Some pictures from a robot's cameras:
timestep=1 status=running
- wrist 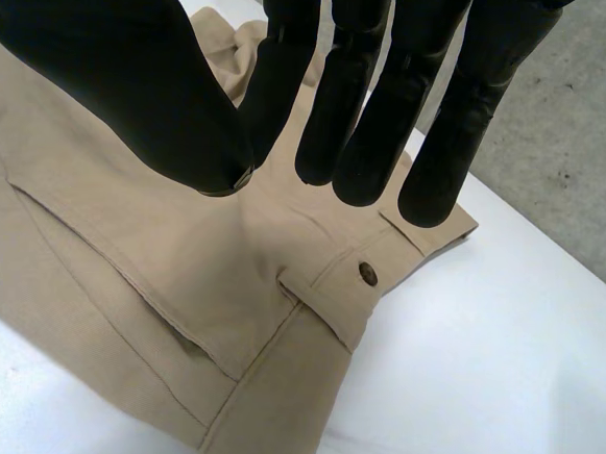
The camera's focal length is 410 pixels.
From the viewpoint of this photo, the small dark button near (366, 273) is 31.3 centimeters away.
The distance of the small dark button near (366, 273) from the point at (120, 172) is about 18.8 centimeters.
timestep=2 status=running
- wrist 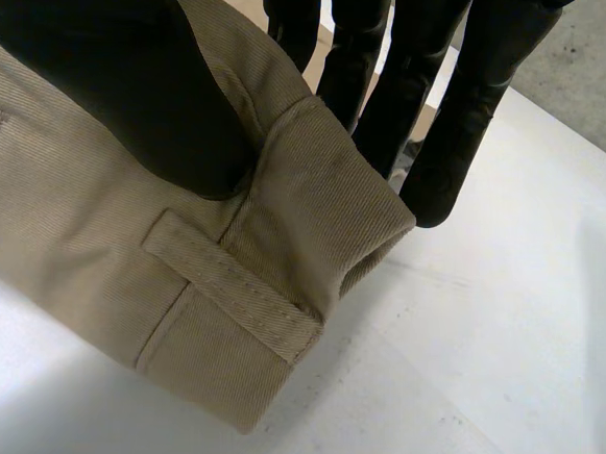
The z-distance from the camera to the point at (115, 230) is 11.6 centimeters.
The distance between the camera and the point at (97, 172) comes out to 11.6 centimeters.
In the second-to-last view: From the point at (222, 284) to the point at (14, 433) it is 11.6 centimeters.
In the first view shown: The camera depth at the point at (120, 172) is 26.6 centimeters.
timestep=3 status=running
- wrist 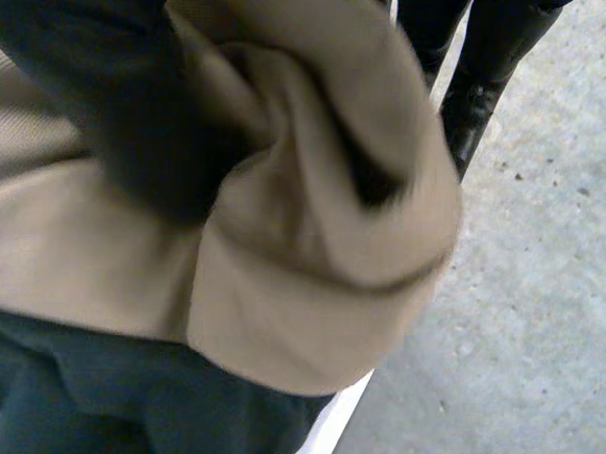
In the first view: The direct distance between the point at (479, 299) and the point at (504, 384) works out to 8.5 centimeters.
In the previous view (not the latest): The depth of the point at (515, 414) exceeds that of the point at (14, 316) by 5.5 centimeters.
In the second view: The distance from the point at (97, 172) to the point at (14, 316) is 5.5 centimeters.
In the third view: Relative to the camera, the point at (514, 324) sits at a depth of 54.0 centimeters.
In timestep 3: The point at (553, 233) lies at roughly 51.2 centimeters from the camera.
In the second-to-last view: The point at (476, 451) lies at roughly 16.3 centimeters from the camera.
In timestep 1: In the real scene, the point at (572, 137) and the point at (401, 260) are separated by 36.4 centimeters, point to point.
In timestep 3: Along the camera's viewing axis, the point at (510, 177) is 52.3 centimeters out.
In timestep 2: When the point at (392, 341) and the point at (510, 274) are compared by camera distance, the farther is the point at (510, 274).
